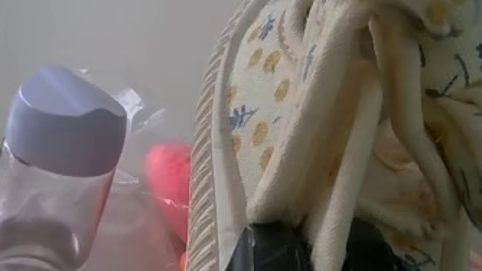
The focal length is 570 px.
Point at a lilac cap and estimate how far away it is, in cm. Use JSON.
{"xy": [65, 127], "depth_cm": 24.8}
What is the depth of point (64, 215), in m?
0.28
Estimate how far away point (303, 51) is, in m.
0.10
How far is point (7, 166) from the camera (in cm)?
25.8
